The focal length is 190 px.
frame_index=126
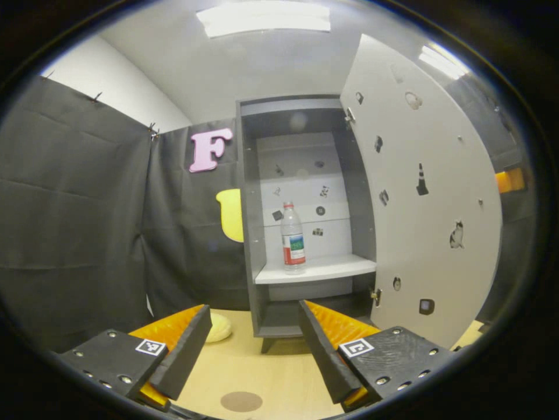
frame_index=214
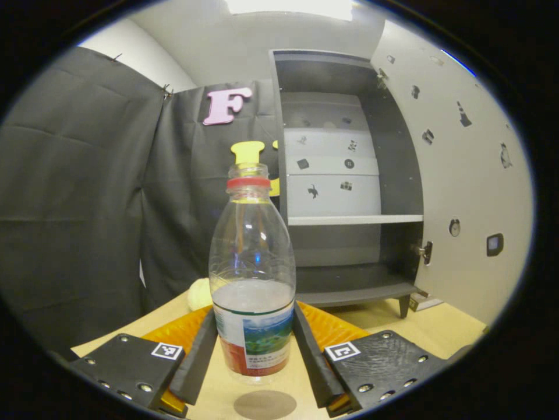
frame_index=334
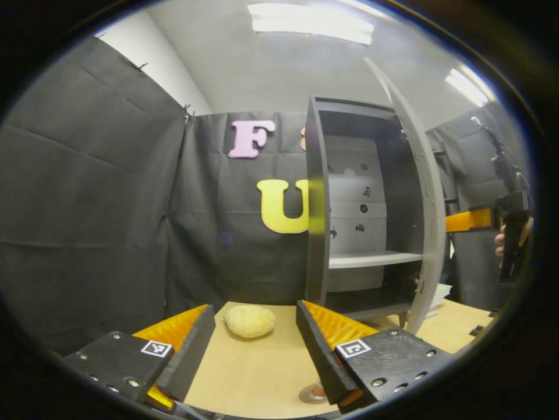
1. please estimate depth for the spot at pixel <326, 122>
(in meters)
0.739 m
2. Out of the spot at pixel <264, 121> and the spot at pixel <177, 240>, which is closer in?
the spot at pixel <177, 240>
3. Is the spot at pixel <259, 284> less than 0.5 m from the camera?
nope
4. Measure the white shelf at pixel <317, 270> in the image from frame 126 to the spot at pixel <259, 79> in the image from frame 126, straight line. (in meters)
2.525 m
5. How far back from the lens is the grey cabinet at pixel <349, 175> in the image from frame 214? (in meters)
0.661 m
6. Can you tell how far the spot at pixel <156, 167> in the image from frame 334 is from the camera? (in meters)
0.841 m
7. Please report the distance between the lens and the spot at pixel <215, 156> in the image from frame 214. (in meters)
0.855 m
